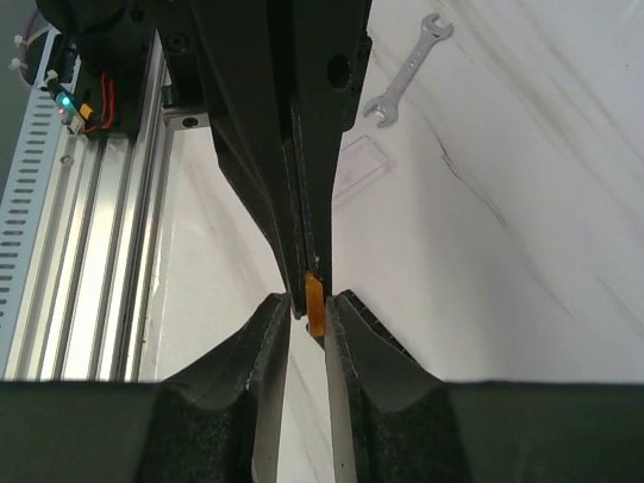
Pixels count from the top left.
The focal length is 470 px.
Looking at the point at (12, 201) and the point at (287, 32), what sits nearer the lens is the point at (287, 32).
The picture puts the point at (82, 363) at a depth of 38.7 centimeters.
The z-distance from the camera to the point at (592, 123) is 49.9 centimeters.
